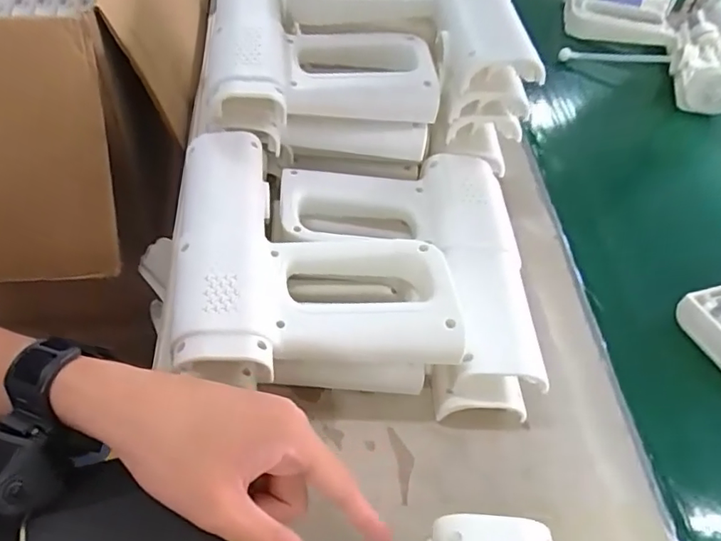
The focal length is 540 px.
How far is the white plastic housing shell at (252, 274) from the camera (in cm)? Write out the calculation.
Edge pixels: (161, 330), (464, 330)
True size ≈ 21.1 cm
Size in pixels = 464 - 161 = 303 px
Depth = focal length × true size / size in pixels = 540 × 21.1 / 303 = 37.6 cm
